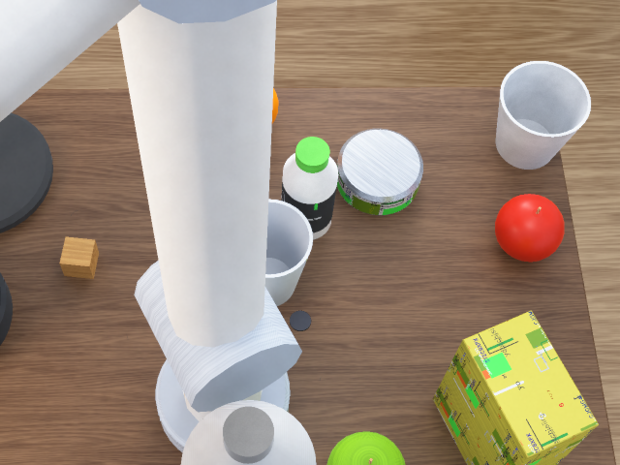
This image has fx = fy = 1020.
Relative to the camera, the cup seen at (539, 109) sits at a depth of 106.1 cm.
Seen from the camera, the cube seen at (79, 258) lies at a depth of 95.1 cm.
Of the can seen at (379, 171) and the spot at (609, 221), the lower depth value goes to the can seen at (379, 171).
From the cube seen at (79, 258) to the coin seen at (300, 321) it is 21.4 cm.
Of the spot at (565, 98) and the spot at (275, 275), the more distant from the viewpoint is the spot at (565, 98).
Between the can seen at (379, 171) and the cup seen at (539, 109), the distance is 19.2 cm.
